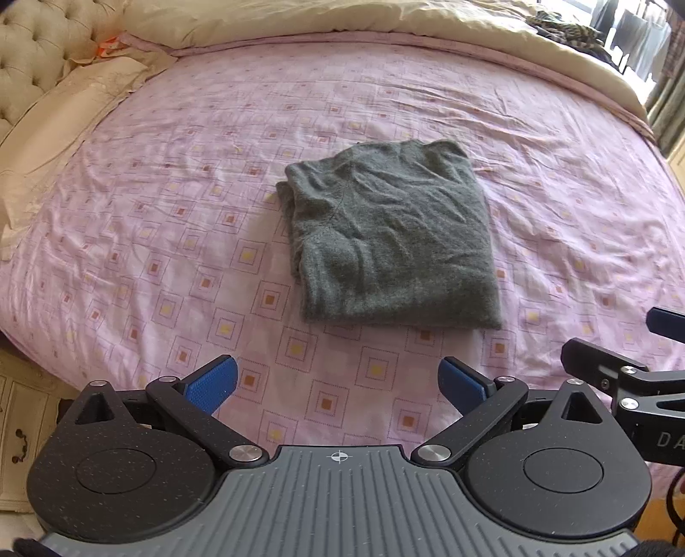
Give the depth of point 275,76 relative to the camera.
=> Approx. 520 millimetres
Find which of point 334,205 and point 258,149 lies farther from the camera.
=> Point 258,149
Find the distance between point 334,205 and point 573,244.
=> Approx. 308 millimetres
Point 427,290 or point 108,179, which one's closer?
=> Point 427,290
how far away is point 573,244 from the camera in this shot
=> Approx. 327 millimetres
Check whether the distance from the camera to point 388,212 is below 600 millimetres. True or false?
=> True
